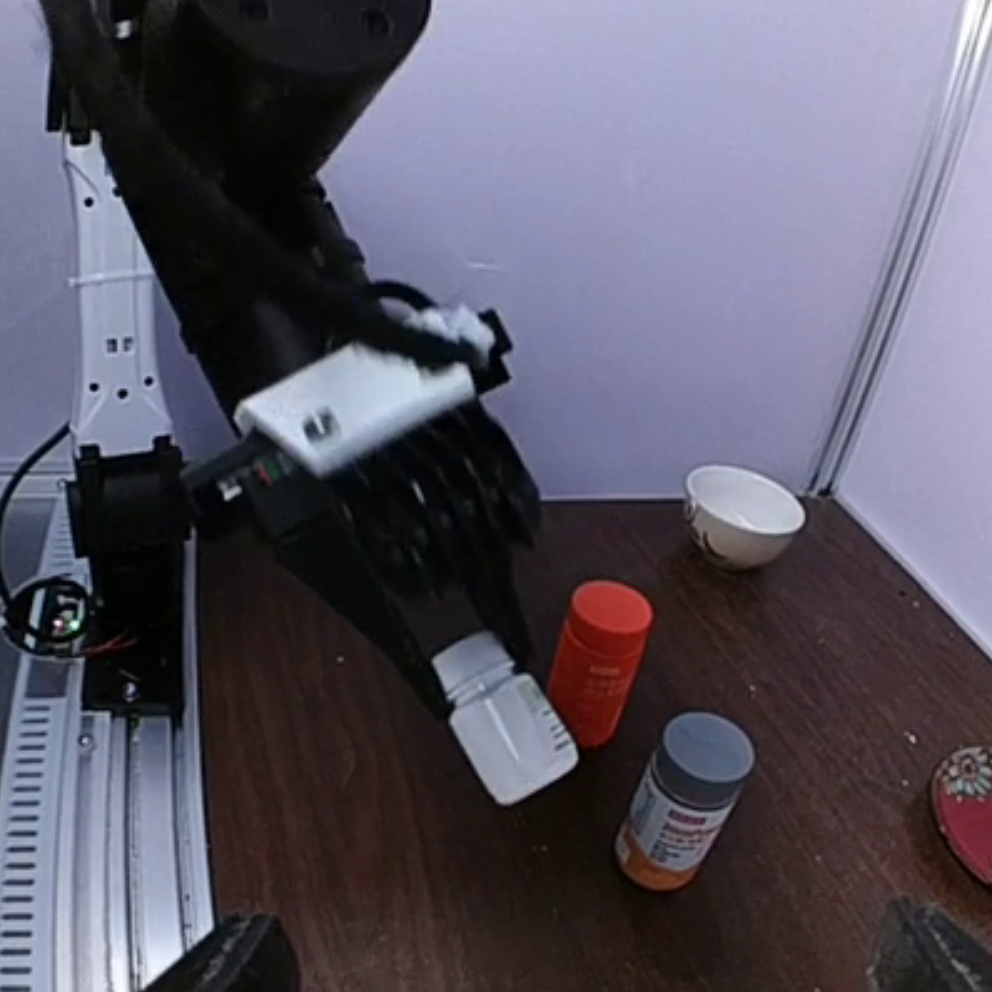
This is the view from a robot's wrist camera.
### With columns numbered from the right edge, is the column shift that would bring the bottle @ x=699, y=766 to the centre negative or positive?
positive

### If the photo were flipped horizontally, which side would the bottle @ x=699, y=766 be on, right or left?
left

